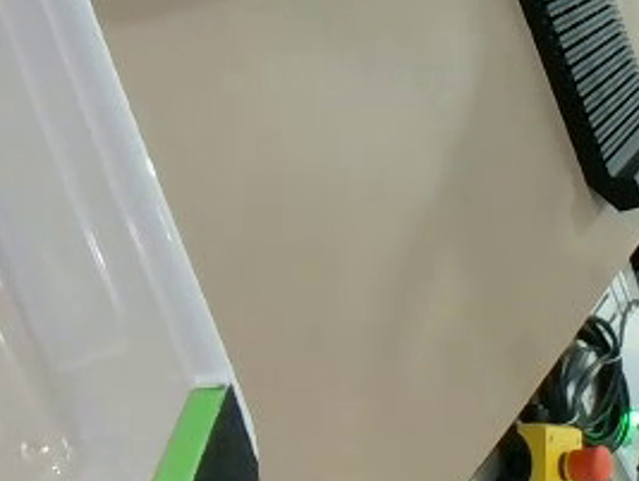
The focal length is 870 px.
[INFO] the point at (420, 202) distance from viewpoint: 23 inches.
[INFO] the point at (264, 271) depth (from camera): 18 inches.
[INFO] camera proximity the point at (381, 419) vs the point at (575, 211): The point at (381, 419).
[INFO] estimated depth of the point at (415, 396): 21 inches.
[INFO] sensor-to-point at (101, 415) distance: 14 inches.
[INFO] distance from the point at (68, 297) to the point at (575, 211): 21 inches.
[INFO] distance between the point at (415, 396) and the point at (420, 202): 5 inches.
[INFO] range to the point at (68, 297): 13 inches.
